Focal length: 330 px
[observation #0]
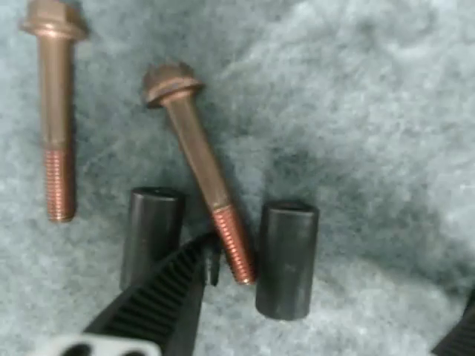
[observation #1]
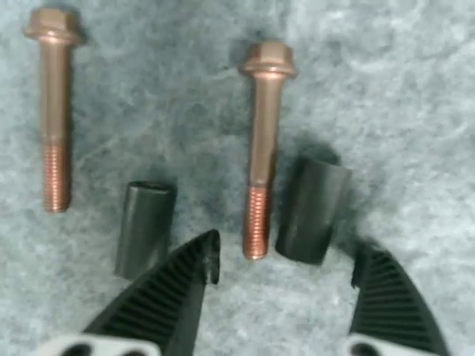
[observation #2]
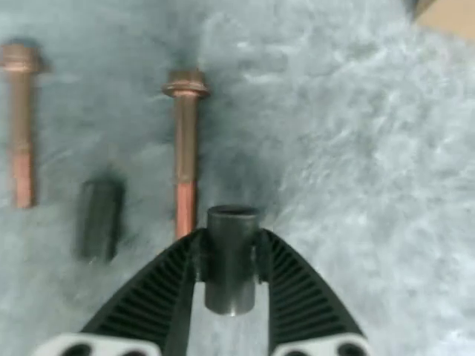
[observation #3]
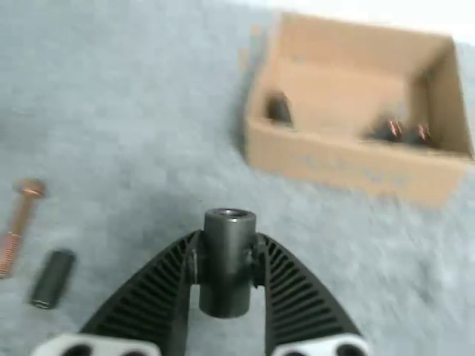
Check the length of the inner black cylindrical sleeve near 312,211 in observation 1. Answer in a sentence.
The estimated length of the inner black cylindrical sleeve near 312,211 in observation 1 is 34 millimeters.
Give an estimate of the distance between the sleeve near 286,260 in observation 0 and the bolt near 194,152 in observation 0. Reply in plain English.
Straight-line distance, the sleeve near 286,260 in observation 0 to the bolt near 194,152 in observation 0: 45 millimeters.
